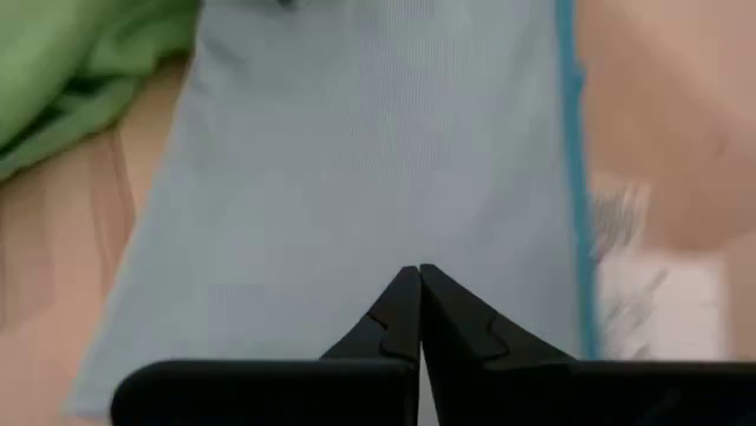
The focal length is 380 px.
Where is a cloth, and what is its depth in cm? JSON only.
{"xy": [366, 155], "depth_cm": 16.4}
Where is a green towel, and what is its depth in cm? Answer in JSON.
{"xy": [85, 47], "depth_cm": 18.0}
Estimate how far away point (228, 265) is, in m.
0.160
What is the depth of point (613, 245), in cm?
13.4
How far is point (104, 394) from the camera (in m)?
0.153
